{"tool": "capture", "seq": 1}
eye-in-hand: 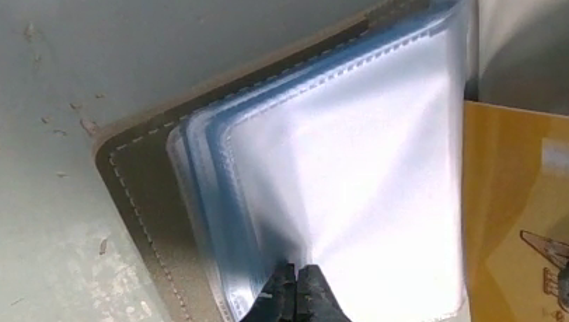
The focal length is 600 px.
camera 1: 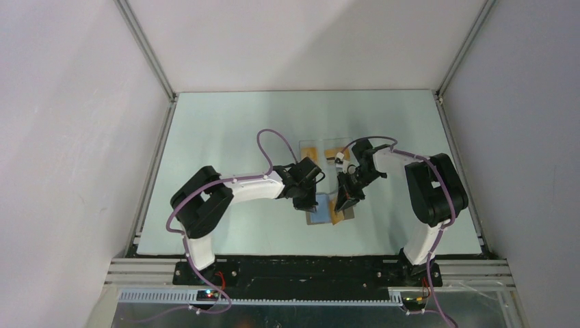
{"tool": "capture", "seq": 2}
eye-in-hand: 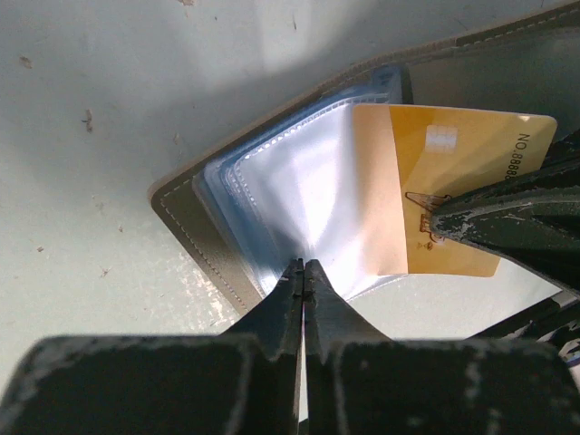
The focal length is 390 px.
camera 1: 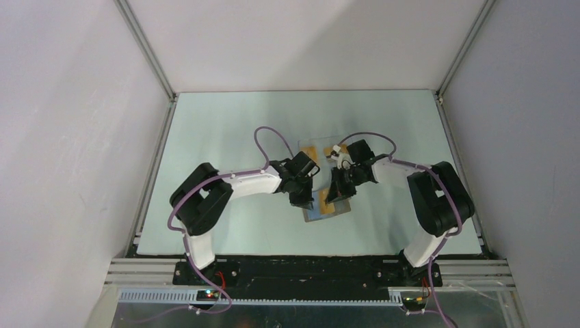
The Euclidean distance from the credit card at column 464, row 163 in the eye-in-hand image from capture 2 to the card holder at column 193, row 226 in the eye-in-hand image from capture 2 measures 3.5 inches.
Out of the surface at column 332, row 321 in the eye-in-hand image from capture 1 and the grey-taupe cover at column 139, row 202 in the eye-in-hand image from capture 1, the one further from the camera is the grey-taupe cover at column 139, row 202 in the eye-in-hand image from capture 1.
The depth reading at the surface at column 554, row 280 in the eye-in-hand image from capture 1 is 6.0 inches.
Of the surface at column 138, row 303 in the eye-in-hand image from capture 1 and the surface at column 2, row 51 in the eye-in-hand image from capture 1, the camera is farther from the surface at column 138, row 303 in the eye-in-hand image from capture 1.
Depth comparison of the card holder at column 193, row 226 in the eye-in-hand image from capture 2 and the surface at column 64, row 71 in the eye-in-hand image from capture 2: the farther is the card holder at column 193, row 226 in the eye-in-hand image from capture 2.
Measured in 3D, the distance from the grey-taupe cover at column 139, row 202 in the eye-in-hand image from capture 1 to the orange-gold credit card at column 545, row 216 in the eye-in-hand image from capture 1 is 3.8 inches.
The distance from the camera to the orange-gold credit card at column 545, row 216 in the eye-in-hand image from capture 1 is 5.7 inches.
